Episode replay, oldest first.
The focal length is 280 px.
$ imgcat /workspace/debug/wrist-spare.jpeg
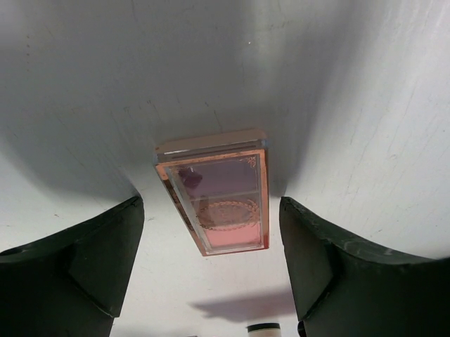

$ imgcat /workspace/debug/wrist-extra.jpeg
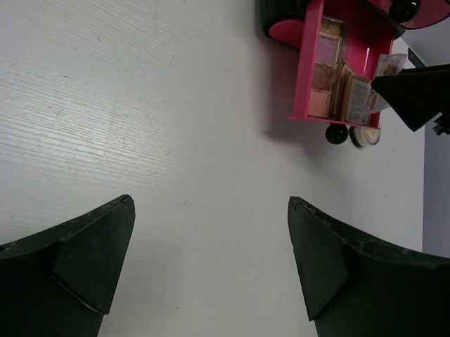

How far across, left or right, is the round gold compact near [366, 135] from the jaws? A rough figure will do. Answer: 11 inches right
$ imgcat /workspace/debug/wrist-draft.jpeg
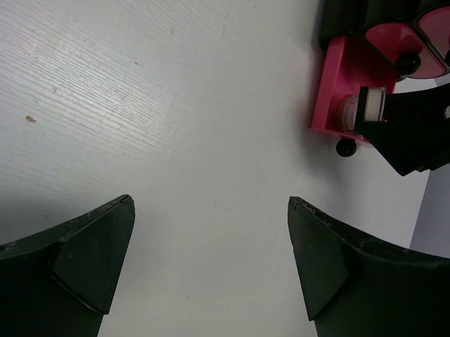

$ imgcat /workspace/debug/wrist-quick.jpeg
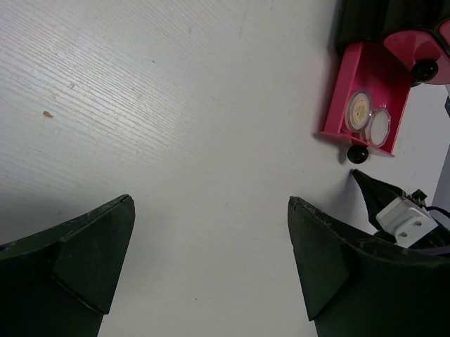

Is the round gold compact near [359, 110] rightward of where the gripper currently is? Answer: yes
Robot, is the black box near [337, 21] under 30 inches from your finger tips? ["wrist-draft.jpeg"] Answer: yes
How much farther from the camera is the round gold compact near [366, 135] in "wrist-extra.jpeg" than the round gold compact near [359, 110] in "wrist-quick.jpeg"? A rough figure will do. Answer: 4 inches
